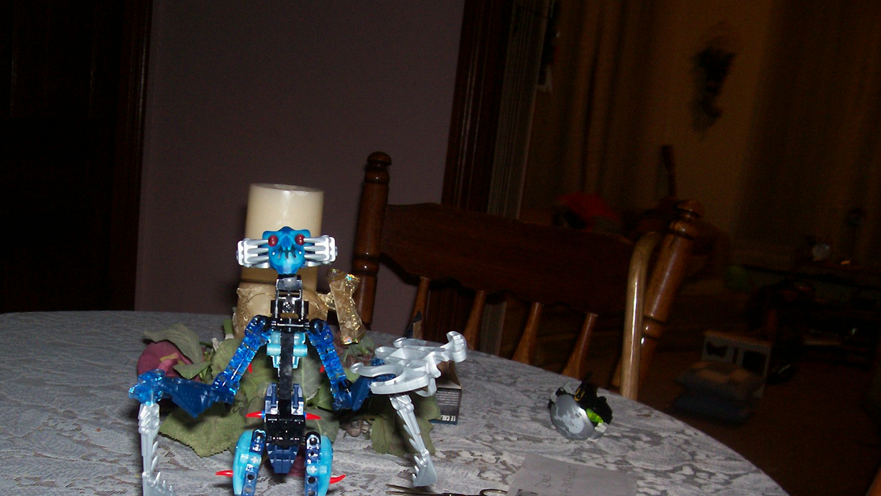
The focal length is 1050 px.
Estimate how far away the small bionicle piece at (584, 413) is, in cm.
112.3
